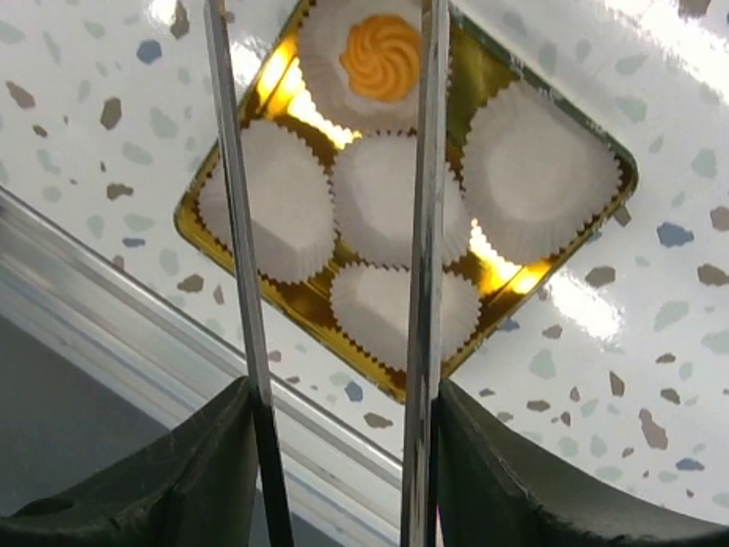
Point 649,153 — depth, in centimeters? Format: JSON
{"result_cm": 32.1}
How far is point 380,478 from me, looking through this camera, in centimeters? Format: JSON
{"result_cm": 42.6}
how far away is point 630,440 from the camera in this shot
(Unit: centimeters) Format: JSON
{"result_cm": 37.9}
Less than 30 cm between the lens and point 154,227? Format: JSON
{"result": false}
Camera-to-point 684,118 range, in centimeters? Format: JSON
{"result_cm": 31.2}
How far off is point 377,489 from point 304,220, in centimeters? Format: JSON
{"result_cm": 20.3}
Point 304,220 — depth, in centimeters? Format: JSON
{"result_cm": 35.4}
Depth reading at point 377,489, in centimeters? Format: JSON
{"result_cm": 43.0}
